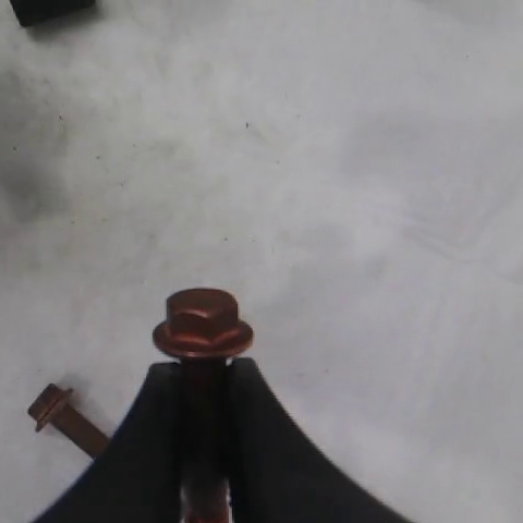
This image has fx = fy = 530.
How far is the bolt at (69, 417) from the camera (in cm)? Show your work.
Actual span ≈ 3.1 cm
Edges: (35, 401), (103, 434)
Span in the image = √((103 − 35)² + (434 − 401)²) = 76 px
Distance = focal length × actual span ÷ span in the image = 530 × 3.1 ÷ 76 = 21.6 cm
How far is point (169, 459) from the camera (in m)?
0.080
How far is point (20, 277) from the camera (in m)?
0.221
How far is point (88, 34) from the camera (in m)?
0.227
